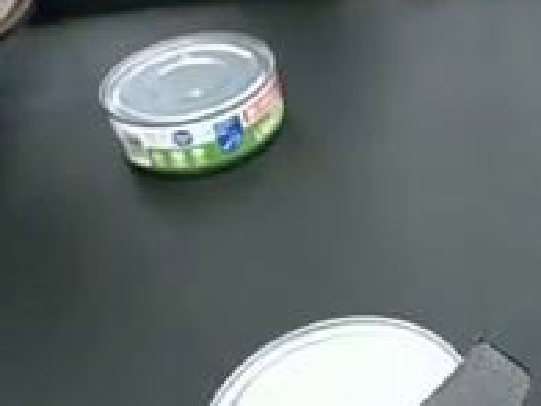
Q: Say the depth of pixel 266,186.
A: 44.2 centimeters.
Q: More than 20 centimeters between the camera and pixel 296,396?
A: Yes.
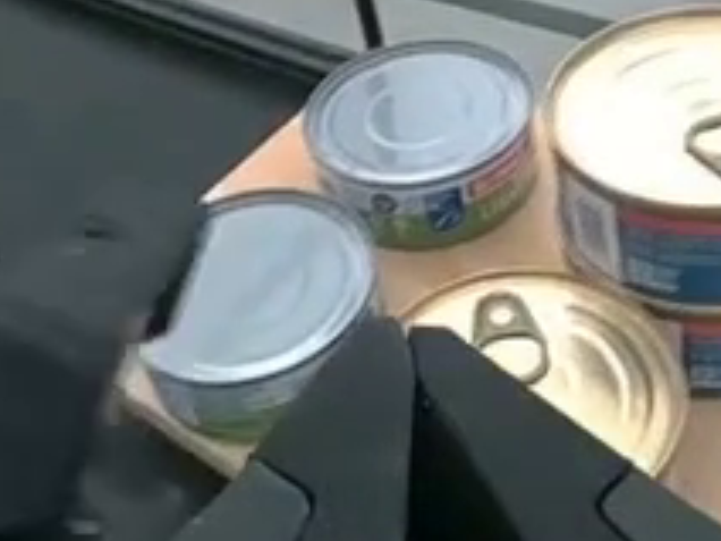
Q: Say the depth of pixel 715,192.
A: 28.0 centimeters.
Q: More than 10 centimeters between the camera and pixel 447,539?
A: No.
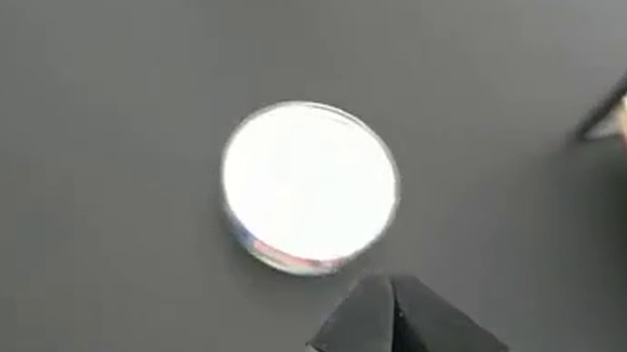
Q: Say the depth of pixel 505,185.
A: 35.1 centimeters.
Q: More than 15 centimeters between the camera and pixel 161,273?
A: Yes.
